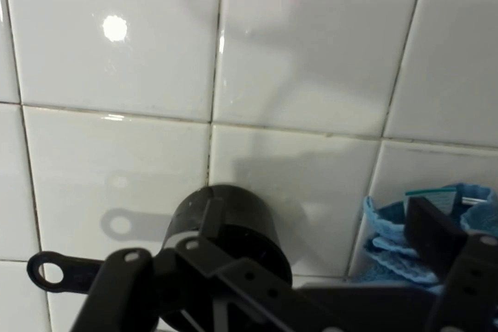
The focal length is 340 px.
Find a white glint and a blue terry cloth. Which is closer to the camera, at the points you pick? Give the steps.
White glint: at (113, 24), depth ≈ 18.5 cm
Blue terry cloth: at (398, 266), depth ≈ 21.0 cm
Comparison: 18.5 < 21.0
Answer: white glint
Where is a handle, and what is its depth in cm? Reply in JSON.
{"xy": [80, 269], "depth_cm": 17.2}
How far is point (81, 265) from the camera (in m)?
0.172
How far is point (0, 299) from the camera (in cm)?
24.8
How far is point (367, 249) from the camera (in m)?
0.237
